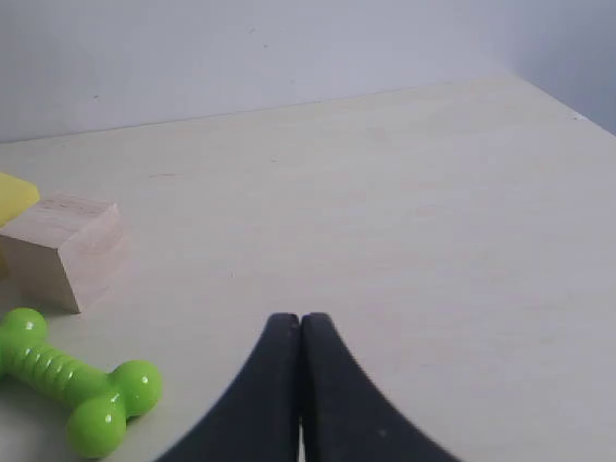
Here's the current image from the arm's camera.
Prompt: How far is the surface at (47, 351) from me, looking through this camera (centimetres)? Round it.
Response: The surface at (47, 351) sits about 33 centimetres away.

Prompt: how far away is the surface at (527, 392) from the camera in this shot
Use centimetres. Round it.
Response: Approximately 32 centimetres.

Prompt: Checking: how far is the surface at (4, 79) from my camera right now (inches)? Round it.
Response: 24 inches.

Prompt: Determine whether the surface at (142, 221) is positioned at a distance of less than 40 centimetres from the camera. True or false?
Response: false

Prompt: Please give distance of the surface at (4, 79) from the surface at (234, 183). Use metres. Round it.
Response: About 0.32 metres.

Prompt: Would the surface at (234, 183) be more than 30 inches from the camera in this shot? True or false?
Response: false

